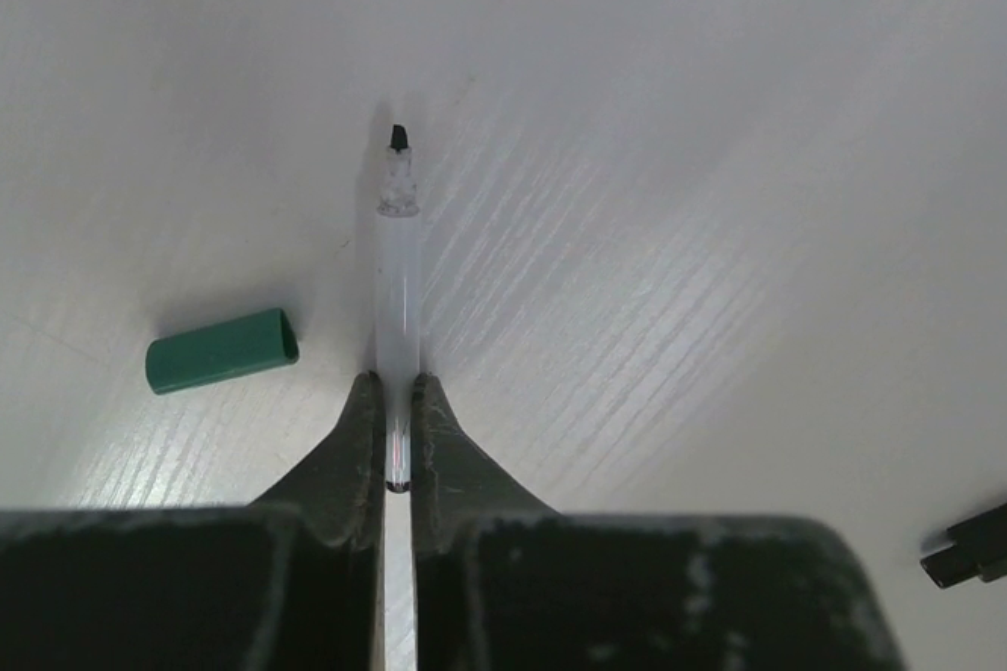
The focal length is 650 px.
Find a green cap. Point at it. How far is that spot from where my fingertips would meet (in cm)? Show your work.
Where the fingertips would meet: pixel (402, 388), depth ~ 14.9 cm
Green cap: pixel (221, 350), depth ~ 13.4 cm
Forward = object depth - fingertip depth = 13.4 - 14.9 = -1.5 cm
Right of the fingertips ~ -3.7 cm
Down from the fingertips ~ -0.9 cm
Distance = sqrt(forward**2 + right**2 + down**2) = sqrt((-1.5)**2 + (-3.7)**2 + (-0.9)**2) = 4.1 cm
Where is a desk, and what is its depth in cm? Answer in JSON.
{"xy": [748, 249], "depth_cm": 13.8}
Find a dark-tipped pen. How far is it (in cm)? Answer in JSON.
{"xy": [397, 270], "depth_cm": 13.3}
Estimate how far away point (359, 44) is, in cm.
11.4
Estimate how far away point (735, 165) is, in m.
0.13
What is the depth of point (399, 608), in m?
0.11
